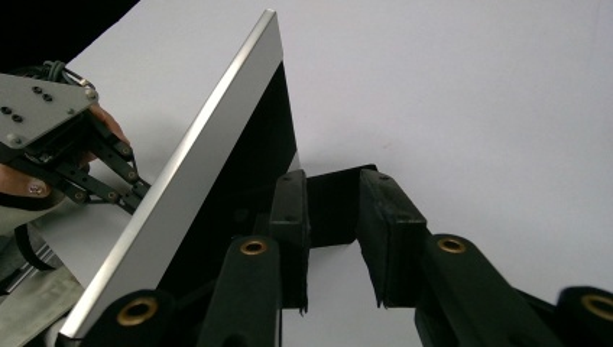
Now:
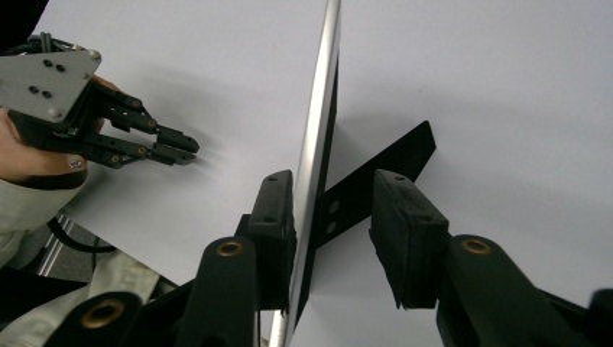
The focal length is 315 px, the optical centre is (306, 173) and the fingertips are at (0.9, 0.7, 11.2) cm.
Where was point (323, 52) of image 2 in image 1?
[241, 54]
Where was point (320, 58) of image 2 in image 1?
[237, 58]
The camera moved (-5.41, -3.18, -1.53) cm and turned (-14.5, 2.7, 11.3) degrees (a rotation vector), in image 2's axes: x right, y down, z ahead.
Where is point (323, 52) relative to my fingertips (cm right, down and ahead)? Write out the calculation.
Same point in image 1: (241, 54)
Lens distortion: small
Without the rotation = (241, 54) rotated by (14.5, -2.7, -11.3) degrees = (181, -31)
Shift in x = 181 - 323 = -142 px
Pixels from centre = 181 - 306 = -125 px
Depth = (focal length × move right - pixels from centre × move ahead) / shift = (315 × (-5.41) - (-125) × (-1.53)) / (-142) = (-1704.15 - 191.25) / (-142) = -1895.4 / (-142) = 13.3 cm
Right of the camera = (x - centre x) × depth / focal length = (323 - 306) × 13.3 / 315 = 0.7 cm
Down from the camera = (y - centre y) × depth / focal length = (52 - 173) × 13.3 / 315 = -5.1 cm
From the fingertips = (right, down, depth) - fingertips = (0.7, -5.1, 13.3) - (0.9, 0.7, 11.2) = (-0.2, -5.8, 2.1) cm
Between the fingers? no
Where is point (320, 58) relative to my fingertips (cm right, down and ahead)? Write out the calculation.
Same point in image 1: (237, 58)
Lens distortion: small
Without the rotation = (237, 58) rotated by (14.5, -2.7, -11.3) degrees = (178, -25)
Shift in x = 178 - 320 = -142 px
Pixels from centre = 178 - 306 = -128 px
Depth = (focal length × move right - pixels from centre × move ahead) / shift = (315 × (-5.41) - (-128) × (-1.53)) / (-142) = (-1704.15 - 195.84) / (-142) = -1899.99 / (-142) = 13.4 cm
Right of the camera = (x - centre x) × depth / focal length = (320 - 306) × 13.4 / 315 = 0.6 cm
Down from the camera = (y - centre y) × depth / focal length = (58 - 173) × 13.4 / 315 = -4.9 cm
From the fingertips = (right, down, depth) - fingertips = (0.6, -4.9, 13.4) - (0.9, 0.7, 11.2) = (-0.3, -5.6, 2.2) cm
Between the fingers? no
